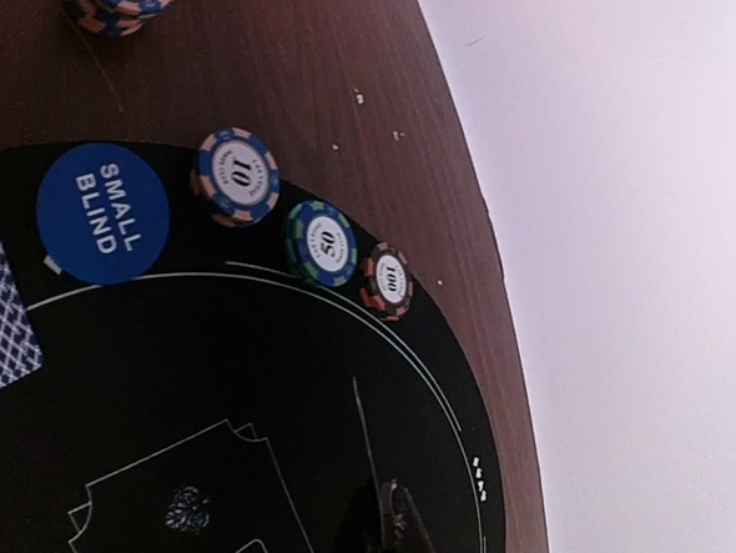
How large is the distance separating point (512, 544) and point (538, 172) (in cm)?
36.6

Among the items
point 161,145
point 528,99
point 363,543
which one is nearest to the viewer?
point 363,543

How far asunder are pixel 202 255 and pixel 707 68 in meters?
0.450

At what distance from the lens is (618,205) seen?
35.7 centimetres

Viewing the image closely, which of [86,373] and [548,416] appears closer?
[86,373]

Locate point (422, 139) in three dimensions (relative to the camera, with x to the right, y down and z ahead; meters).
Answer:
(0.043, -0.109, 0.324)

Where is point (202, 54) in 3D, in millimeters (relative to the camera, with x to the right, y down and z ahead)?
(-77, -103, 167)

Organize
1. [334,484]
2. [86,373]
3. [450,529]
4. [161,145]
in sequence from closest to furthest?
1. [86,373]
2. [161,145]
3. [334,484]
4. [450,529]

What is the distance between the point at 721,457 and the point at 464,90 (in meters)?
0.496

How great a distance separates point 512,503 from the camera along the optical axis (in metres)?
0.337

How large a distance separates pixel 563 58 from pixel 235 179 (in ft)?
1.219

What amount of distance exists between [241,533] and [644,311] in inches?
15.49

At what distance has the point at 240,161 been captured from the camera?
0.527 feet

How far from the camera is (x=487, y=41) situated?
15.82 inches

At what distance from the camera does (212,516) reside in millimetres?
129

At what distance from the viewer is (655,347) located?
1.154 ft

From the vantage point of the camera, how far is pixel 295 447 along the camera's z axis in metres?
0.167

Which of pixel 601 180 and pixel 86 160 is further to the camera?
pixel 601 180

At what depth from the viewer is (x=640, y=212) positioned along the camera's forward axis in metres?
0.346

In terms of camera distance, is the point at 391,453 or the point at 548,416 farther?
the point at 548,416

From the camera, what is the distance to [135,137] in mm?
137

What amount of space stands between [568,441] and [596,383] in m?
0.077

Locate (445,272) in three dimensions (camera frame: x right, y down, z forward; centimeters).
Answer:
(5.7, -0.3, 30.7)
